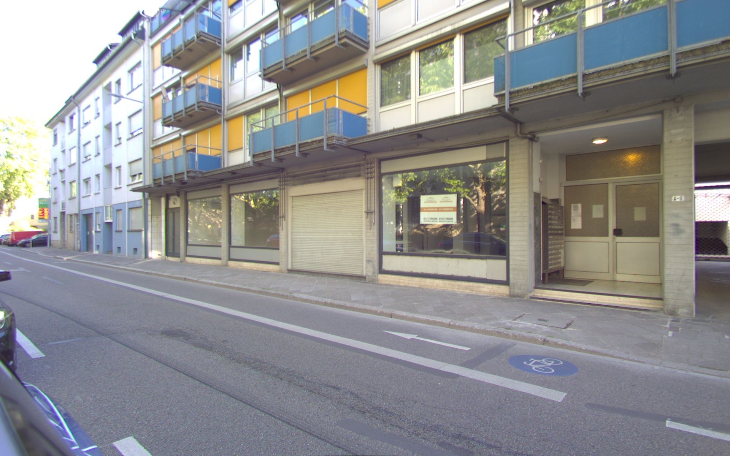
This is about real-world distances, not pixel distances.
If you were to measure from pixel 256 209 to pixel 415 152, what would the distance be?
45.3ft

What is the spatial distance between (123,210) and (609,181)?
2580cm

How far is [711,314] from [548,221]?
309cm

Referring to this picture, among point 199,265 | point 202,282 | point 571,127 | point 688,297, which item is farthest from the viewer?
point 199,265

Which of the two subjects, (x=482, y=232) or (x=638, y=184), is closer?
(x=638, y=184)

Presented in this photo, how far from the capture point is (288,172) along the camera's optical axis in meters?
13.0

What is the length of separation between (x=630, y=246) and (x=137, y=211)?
78.9 feet

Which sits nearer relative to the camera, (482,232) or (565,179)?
(565,179)

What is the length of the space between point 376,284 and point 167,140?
15108 mm

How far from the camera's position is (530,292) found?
7758mm

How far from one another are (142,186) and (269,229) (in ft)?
24.8

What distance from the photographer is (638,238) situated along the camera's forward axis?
28.0ft

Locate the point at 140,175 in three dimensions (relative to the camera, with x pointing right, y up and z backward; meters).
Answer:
(-13.19, 3.01, -22.91)

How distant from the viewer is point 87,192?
31.2 m

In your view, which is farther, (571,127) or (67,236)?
(67,236)

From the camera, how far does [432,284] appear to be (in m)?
9.31

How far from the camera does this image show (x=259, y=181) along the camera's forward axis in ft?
47.1

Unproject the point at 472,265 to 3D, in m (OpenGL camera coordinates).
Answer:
(2.58, -0.87, -8.68)

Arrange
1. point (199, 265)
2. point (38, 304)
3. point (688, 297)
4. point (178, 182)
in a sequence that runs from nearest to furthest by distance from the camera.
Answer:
1. point (688, 297)
2. point (38, 304)
3. point (178, 182)
4. point (199, 265)

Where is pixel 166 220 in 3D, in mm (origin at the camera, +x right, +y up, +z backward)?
(-10077, 323, -19801)

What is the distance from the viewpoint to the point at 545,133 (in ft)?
25.5

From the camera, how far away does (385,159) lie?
10344mm

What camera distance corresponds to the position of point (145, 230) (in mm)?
21585
